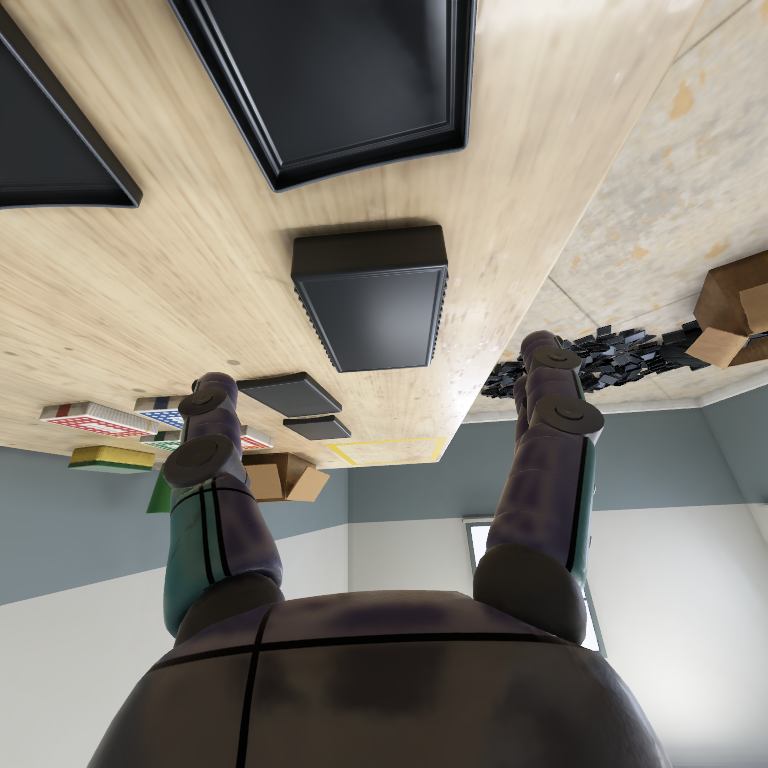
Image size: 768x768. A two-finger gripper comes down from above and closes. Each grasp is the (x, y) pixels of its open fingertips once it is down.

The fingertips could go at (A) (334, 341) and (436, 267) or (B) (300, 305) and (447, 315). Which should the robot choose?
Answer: B

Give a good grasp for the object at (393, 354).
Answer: [[301, 313], [452, 301]]

